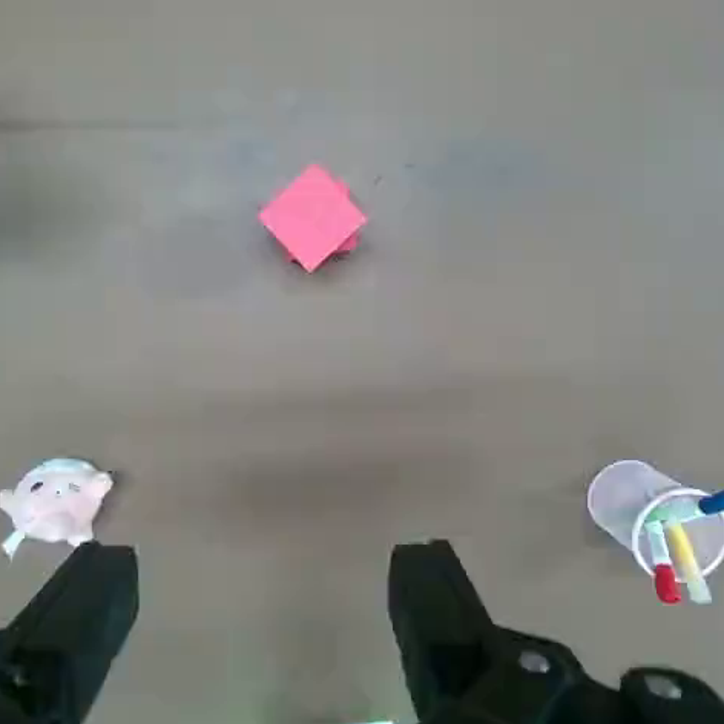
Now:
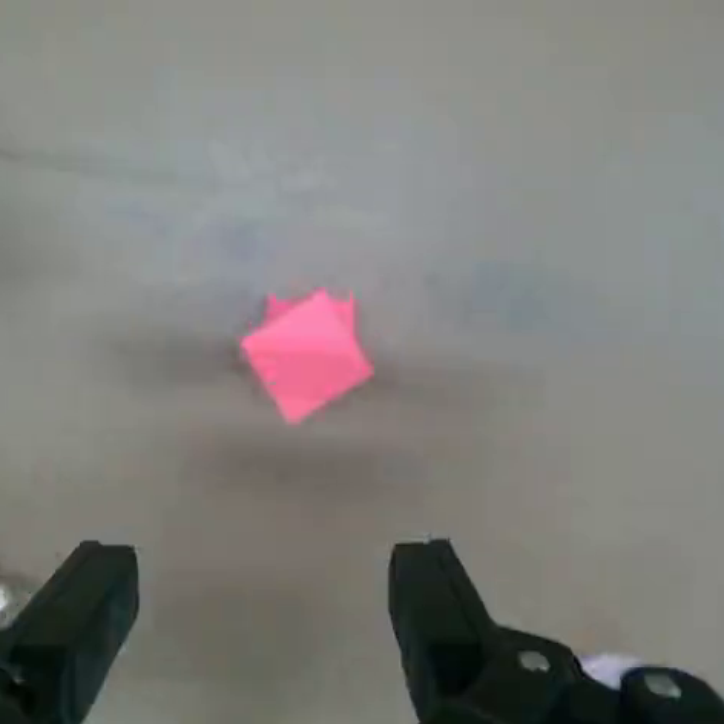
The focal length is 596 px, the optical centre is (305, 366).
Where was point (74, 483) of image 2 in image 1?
[149, 386]
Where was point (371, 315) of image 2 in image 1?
[365, 199]
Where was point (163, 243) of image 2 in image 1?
[185, 173]
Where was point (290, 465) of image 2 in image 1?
[322, 339]
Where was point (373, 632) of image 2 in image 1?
[418, 472]
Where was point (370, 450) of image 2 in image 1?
[386, 314]
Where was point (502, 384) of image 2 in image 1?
[486, 237]
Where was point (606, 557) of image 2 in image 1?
[607, 373]
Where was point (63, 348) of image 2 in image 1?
[121, 275]
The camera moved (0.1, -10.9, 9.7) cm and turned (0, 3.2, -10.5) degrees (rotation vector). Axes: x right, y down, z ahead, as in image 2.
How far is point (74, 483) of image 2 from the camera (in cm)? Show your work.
Match in image 1: (149, 386)
Lens distortion: small
Without the rotation = (149, 386) rotated by (0, -3.2, 10.5) degrees = (112, 354)
Shift in y = 354 - 483 = -129 px
Pixels from centre = 354 - 366 = -12 px
Depth = (focal length · move down - pixels from centre · move ahead) / shift = (596 · (-10.9) - (-12) · 9.7) / (-129) = (-6496.4 - (-116.4)) / (-129) = -6380 / (-129) = 49.5 cm
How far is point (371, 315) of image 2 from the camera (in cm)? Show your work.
Match in image 1: (365, 199)
Lens distortion: small
Without the rotation = (365, 199) rotated by (0, -3.2, 10.5) degrees = (361, 211)
Shift in y = 211 - 315 = -104 px
Pixels from centre = 211 - 366 = -155 px
Depth = (focal length · move down - pixels from centre · move ahead) / shift = (596 · (-10.9) - (-155) · 9.7) / (-104) = (-6496.4 - (-1503.5)) / (-104) = -4992.9 / (-104) = 48.0 cm
